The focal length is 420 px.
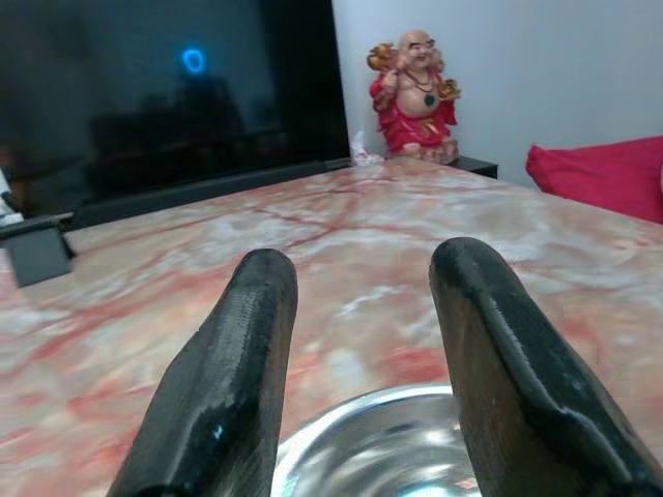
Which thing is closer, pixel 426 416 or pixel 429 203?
pixel 426 416

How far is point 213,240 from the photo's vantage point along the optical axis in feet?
1.999

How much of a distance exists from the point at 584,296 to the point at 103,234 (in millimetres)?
728

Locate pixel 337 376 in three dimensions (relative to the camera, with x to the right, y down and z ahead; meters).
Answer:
(0.002, 0.093, 0.301)

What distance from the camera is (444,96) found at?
4.788 ft

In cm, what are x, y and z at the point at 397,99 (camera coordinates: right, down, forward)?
(21.6, -50.5, 143.5)

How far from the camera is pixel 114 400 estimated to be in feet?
1.031

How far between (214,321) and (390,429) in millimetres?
167

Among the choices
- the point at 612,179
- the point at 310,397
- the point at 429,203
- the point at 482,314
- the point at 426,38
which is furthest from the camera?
the point at 426,38

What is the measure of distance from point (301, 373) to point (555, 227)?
0.348 meters

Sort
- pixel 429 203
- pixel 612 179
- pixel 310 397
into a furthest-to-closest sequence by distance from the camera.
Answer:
pixel 612 179 > pixel 429 203 > pixel 310 397

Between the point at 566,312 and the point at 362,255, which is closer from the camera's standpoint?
the point at 566,312

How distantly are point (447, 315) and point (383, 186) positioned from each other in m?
0.659

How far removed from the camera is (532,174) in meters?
1.014

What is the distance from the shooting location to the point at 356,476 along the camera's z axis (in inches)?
7.81

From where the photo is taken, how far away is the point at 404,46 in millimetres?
1410

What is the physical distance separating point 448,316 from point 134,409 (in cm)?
28.6

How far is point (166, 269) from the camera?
1.758 ft

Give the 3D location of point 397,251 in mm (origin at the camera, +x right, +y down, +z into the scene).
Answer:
(72, 4, 482)

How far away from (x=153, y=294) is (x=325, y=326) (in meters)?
0.226

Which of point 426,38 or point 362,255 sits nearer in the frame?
point 362,255

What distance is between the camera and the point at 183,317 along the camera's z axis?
16.31 inches

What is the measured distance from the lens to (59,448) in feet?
0.907
